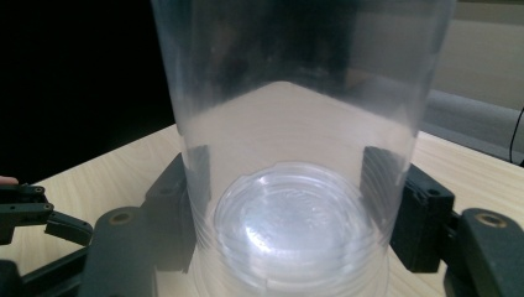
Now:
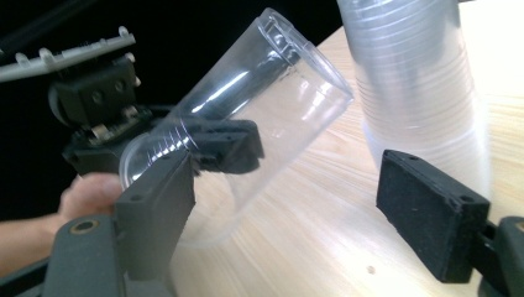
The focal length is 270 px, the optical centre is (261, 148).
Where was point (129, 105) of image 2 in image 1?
moved
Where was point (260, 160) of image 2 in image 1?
moved
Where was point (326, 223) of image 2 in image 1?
out of view
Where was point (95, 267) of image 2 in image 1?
on the gripper
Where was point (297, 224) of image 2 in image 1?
out of view
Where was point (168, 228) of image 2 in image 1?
on the gripper
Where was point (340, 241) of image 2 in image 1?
out of view
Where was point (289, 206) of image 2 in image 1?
out of view
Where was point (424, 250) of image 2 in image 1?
on the gripper
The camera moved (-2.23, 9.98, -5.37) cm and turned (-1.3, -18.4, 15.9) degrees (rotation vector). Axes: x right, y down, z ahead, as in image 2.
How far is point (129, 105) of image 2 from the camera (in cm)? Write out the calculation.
Match in image 1: it moved, so can't triangulate
Depth by eye: about 20.2 cm
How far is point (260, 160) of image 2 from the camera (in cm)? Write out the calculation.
Match in image 1: it moved, so can't triangulate
Depth by eye: about 14.9 cm
